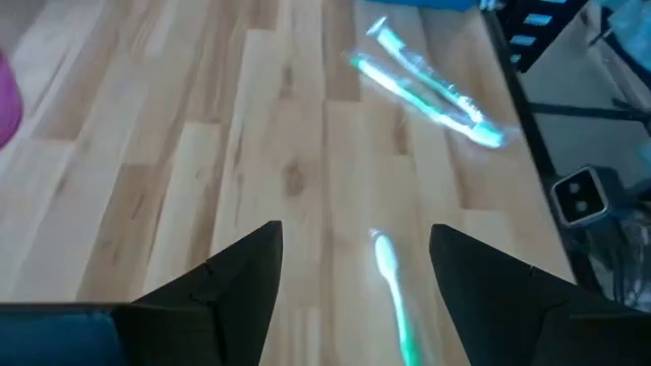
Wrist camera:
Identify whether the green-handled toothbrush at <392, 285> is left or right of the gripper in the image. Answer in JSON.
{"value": "right"}

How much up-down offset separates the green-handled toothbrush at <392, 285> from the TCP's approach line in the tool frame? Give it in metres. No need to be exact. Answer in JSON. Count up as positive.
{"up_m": -0.11}

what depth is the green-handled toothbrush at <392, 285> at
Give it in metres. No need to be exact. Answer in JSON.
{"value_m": 0.26}

